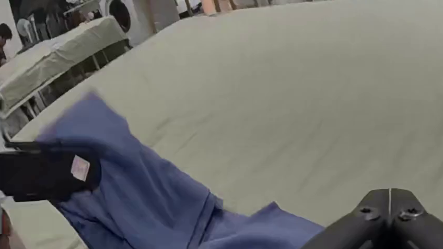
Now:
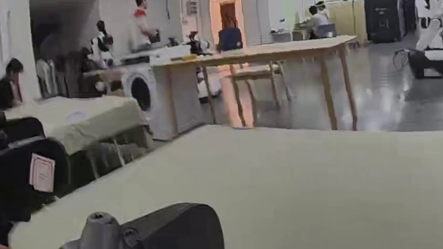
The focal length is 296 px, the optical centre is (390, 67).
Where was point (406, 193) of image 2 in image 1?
[379, 39]
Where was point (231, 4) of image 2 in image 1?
out of view
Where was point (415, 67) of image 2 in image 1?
out of view
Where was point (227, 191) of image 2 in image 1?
[198, 62]
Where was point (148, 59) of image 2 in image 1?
out of view
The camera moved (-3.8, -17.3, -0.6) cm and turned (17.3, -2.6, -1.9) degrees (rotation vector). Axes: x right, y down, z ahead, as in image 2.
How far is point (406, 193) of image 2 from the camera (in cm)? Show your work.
In image 1: (379, 39)
Lens distortion: too large to triangulate
Depth ≈ 71.6 cm
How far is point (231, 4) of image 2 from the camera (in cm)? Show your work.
In image 1: out of view, so can't triangulate
Depth ≈ 715.3 cm
